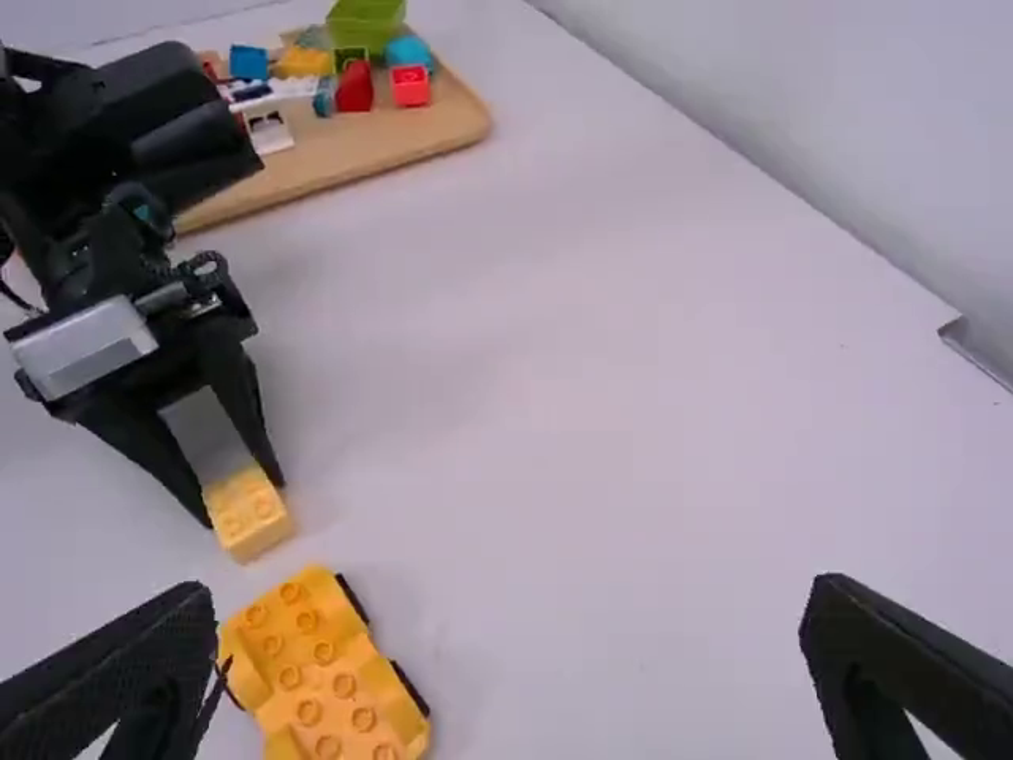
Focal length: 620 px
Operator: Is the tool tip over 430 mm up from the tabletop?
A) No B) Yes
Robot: A
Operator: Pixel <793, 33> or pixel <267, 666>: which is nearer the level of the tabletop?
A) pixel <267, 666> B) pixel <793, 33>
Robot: A
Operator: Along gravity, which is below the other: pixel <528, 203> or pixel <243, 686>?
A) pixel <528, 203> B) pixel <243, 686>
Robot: A
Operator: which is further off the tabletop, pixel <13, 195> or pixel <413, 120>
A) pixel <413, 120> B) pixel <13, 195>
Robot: B
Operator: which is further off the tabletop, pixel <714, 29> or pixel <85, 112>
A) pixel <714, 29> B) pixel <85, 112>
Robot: B
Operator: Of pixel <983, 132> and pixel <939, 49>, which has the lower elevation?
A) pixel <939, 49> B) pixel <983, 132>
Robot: B
